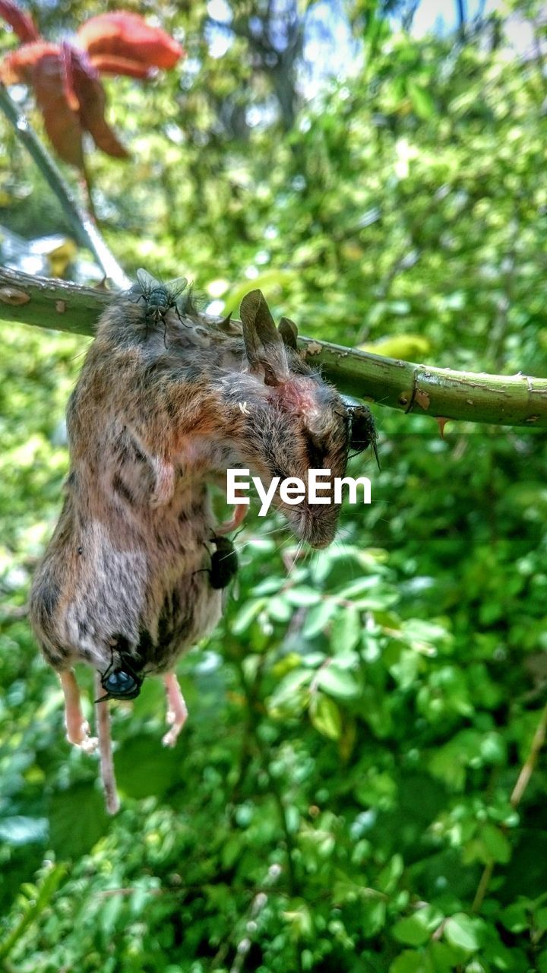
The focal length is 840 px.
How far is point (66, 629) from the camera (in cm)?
14.6
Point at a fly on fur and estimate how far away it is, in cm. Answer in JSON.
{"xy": [159, 297], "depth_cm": 13.8}
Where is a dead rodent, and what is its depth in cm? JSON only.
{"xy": [162, 476], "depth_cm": 12.8}
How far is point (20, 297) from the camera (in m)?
0.131
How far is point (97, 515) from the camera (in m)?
0.142
